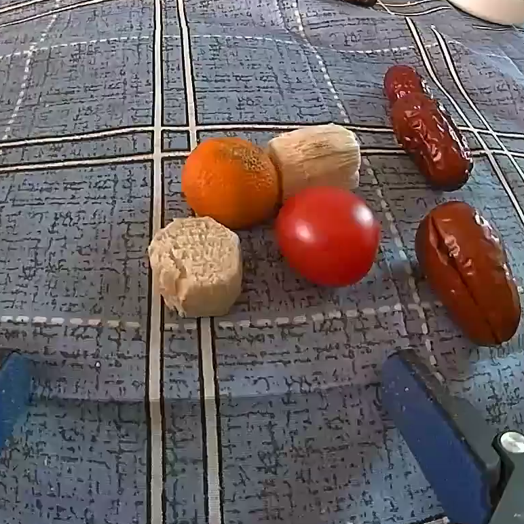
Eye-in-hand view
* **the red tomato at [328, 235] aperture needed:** 0.031 m.
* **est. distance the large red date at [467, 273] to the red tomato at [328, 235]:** 0.045 m.
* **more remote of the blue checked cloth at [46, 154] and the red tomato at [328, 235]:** The blue checked cloth.
